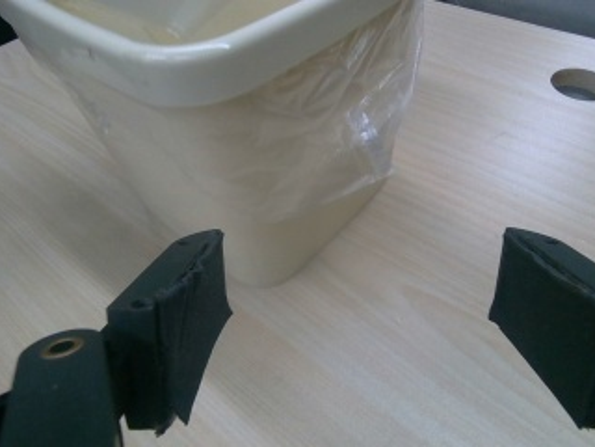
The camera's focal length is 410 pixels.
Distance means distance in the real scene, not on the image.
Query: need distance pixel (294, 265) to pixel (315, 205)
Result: 2.3 inches
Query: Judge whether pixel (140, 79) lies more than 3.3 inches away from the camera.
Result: yep
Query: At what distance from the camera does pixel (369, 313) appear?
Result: 8.8 inches
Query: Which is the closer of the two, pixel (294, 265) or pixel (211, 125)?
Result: pixel (211, 125)
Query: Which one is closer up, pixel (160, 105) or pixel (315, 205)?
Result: pixel (160, 105)
